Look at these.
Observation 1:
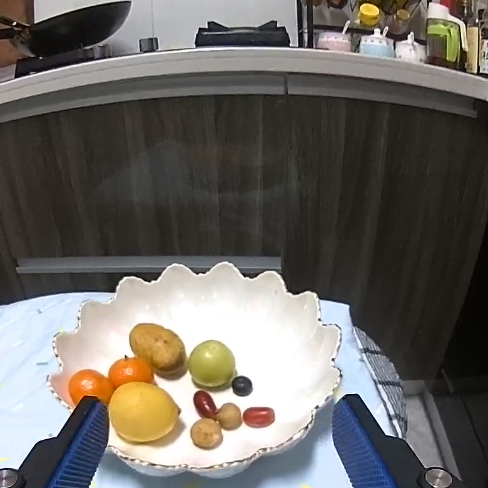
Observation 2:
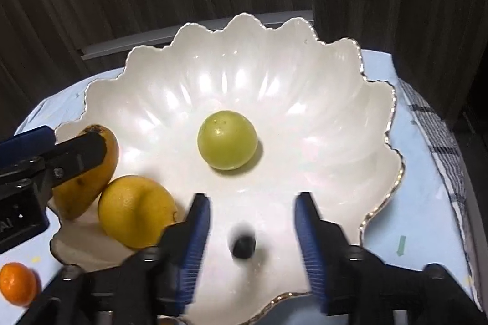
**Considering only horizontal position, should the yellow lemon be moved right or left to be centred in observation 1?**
Right

